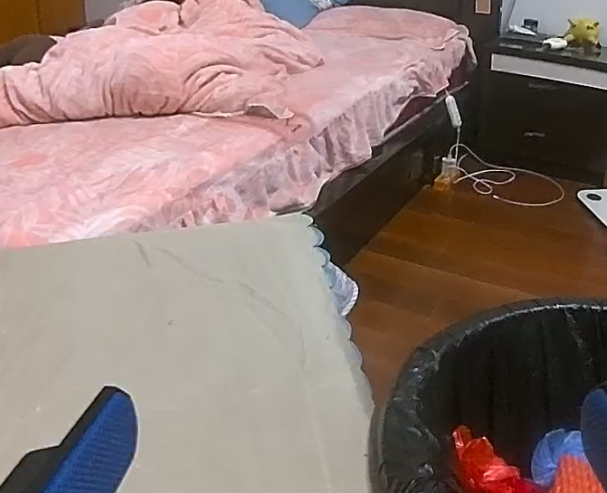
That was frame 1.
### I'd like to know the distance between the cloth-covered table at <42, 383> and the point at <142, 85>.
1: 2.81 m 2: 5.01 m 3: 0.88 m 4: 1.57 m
3

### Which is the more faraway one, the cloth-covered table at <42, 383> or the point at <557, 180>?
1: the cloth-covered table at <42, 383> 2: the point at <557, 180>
2

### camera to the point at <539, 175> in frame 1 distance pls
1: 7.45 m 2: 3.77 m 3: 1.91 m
3

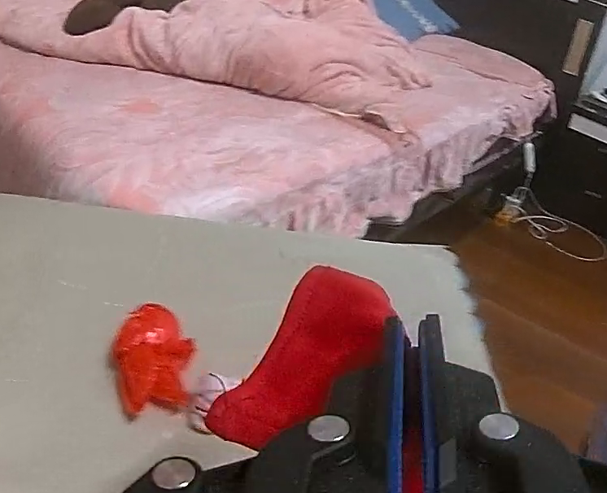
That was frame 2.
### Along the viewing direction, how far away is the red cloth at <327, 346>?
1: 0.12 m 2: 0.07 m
1

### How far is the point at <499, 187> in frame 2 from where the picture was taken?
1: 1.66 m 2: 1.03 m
1

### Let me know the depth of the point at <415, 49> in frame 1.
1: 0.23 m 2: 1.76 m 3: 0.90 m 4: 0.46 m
2

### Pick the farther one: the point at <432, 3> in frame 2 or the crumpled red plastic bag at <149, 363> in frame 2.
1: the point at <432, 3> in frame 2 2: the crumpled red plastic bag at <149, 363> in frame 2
1

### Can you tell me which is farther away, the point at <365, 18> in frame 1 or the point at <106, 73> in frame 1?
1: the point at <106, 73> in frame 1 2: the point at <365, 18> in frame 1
2

